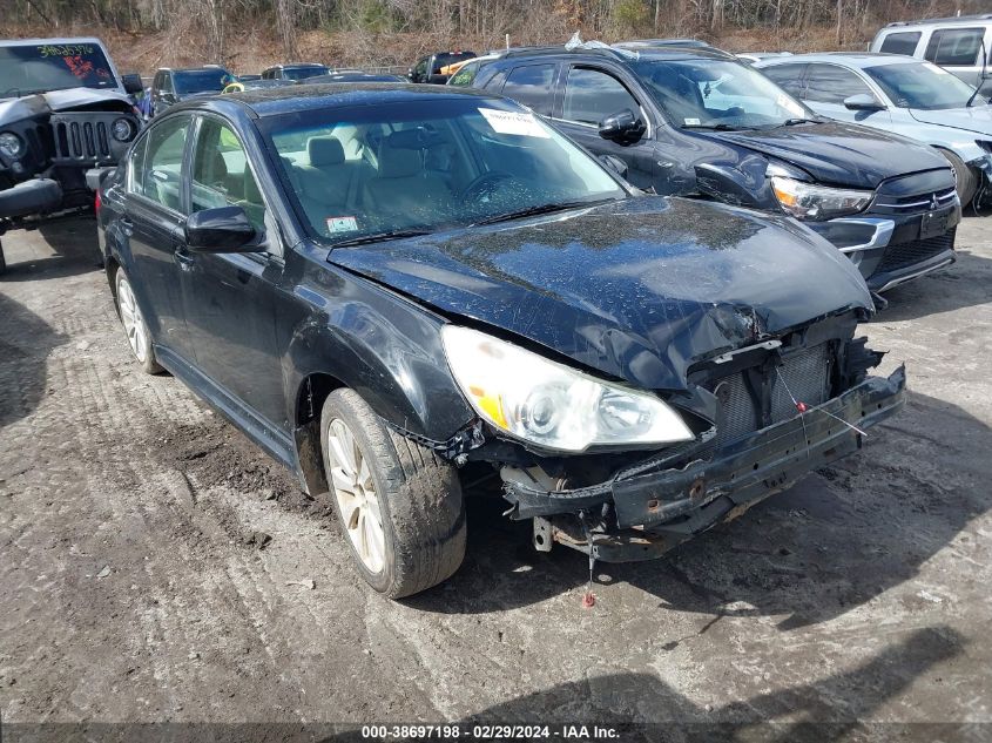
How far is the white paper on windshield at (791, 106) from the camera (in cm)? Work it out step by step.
Edges: (782, 96), (807, 118)
Actual size ≈ 28.5 cm
Size in the image = sqrt((807 - 782)^2 + (118 - 96)^2) = 33 px
Focal length ≈ 840 px
Depth = focal length * actual size / size in the image = 840 * 28.5 / 33 = 725.5 cm
